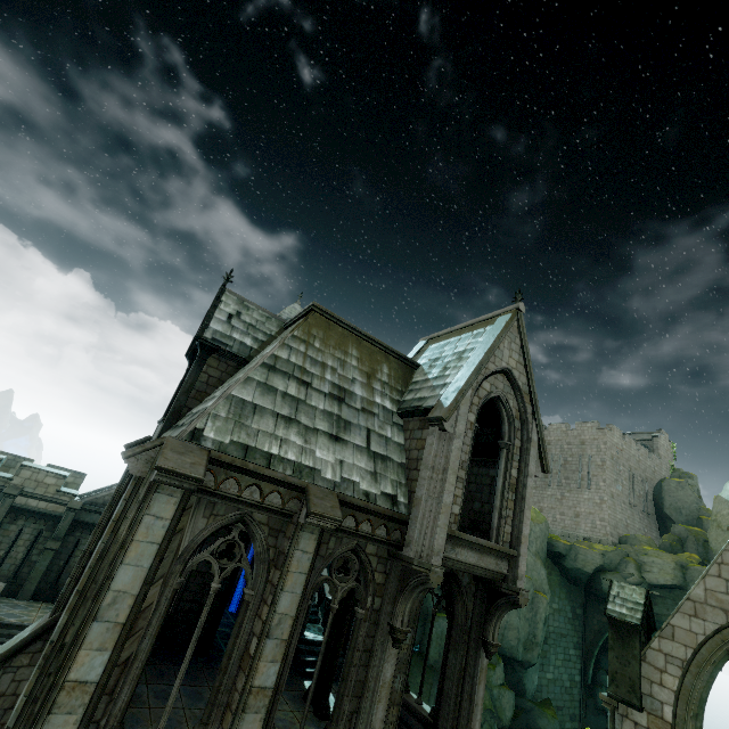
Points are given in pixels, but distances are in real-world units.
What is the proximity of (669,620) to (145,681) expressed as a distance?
16.3 metres

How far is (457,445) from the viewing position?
35.8ft

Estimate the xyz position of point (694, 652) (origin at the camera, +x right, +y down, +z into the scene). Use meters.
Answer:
(9.89, 8.62, 10.93)

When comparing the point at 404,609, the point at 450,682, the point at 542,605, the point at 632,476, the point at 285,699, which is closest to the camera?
the point at 404,609

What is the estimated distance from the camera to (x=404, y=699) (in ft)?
40.3

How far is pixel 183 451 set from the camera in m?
7.45

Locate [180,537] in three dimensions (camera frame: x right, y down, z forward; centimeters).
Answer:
(-393, 368, 778)

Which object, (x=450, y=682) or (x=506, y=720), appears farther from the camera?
(x=506, y=720)

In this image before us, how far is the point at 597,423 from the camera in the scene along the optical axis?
39.8 metres

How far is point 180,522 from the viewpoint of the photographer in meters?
7.83

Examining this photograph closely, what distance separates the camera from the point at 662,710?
11.0m

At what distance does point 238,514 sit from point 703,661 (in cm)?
1415

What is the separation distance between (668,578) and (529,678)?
42.9ft

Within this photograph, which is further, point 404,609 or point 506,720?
point 506,720

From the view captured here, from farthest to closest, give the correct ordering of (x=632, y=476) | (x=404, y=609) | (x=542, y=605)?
(x=632, y=476), (x=542, y=605), (x=404, y=609)

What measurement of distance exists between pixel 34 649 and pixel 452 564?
1250 cm

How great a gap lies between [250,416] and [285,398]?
129 cm

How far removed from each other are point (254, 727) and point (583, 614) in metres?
36.1

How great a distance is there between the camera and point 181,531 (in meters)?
7.81

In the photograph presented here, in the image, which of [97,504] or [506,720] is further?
[506,720]

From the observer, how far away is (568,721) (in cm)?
2867

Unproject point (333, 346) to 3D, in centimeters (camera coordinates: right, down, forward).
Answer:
(-110, -62, 1285)

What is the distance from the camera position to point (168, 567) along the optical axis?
298 inches
